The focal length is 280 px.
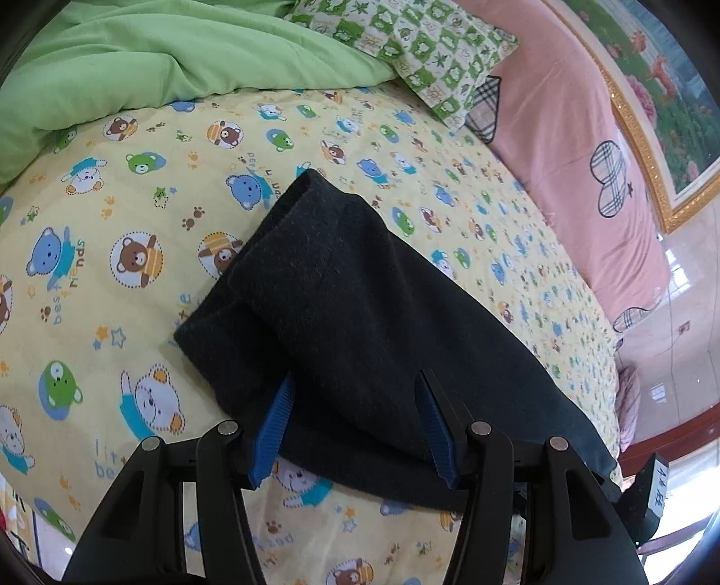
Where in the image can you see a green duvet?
(158, 59)

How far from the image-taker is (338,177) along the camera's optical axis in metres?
0.228

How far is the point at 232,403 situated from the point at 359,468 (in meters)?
0.074

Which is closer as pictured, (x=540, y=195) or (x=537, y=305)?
(x=537, y=305)

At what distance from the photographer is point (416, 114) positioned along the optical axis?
378mm

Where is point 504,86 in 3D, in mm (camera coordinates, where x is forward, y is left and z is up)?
(359, -296, 424)

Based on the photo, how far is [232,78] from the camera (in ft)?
0.579

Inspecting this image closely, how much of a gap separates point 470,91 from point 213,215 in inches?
18.83

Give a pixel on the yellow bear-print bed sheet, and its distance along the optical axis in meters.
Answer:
(135, 252), 0.110 meters

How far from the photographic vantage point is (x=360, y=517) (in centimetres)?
12.1

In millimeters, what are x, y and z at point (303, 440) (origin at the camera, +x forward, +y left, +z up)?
(121, 24, -67)

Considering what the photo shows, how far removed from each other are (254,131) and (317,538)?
288 mm

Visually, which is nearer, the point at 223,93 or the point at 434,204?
the point at 223,93

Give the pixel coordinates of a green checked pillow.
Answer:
(428,50)

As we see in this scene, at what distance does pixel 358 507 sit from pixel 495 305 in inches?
10.44

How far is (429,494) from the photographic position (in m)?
0.143

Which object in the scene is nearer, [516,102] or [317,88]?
[317,88]

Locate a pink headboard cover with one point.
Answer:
(585, 149)

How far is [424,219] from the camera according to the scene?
10.82 inches

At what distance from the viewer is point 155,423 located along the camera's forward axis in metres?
0.091

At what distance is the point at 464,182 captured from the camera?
0.367 meters
